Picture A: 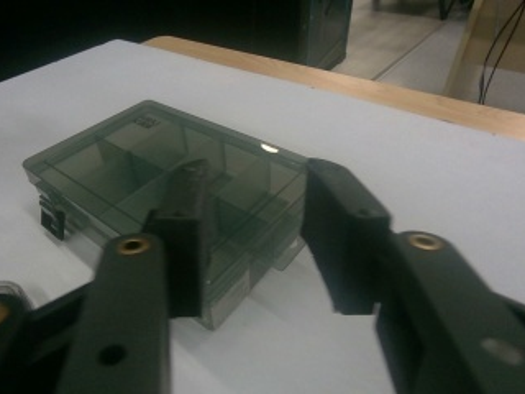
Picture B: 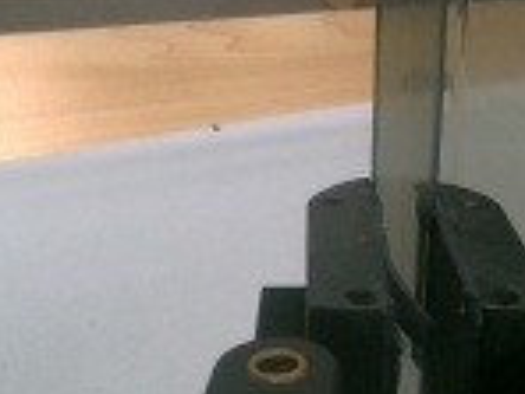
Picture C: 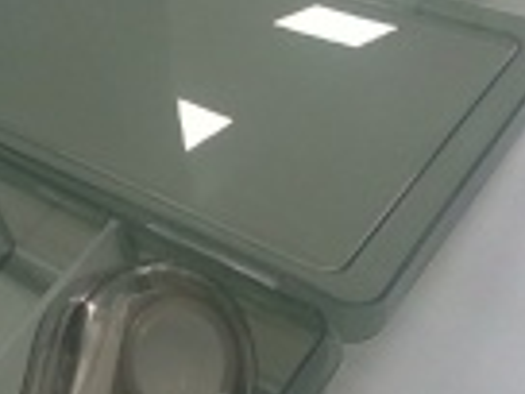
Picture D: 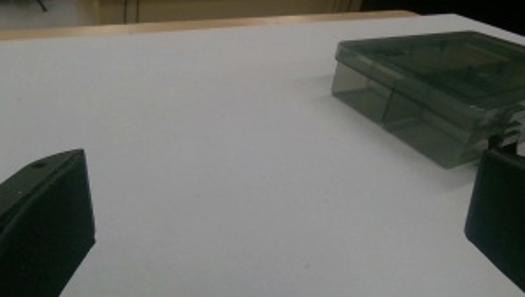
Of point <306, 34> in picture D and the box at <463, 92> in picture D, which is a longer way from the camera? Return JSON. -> {"answer": "point <306, 34> in picture D"}
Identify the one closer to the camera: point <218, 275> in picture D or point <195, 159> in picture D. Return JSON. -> {"answer": "point <218, 275> in picture D"}
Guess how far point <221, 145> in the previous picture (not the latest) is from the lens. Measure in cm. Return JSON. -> {"answer_cm": 23.6}
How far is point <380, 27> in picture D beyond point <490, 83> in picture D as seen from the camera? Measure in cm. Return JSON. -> {"answer_cm": 27.5}
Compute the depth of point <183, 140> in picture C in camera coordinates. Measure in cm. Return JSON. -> {"answer_cm": 23.8}
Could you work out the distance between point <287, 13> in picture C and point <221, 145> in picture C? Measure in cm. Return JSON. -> {"answer_cm": 5.9}
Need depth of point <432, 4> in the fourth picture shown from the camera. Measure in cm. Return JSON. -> {"answer_cm": 131.6}
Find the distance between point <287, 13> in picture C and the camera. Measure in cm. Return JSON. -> {"answer_cm": 27.0}
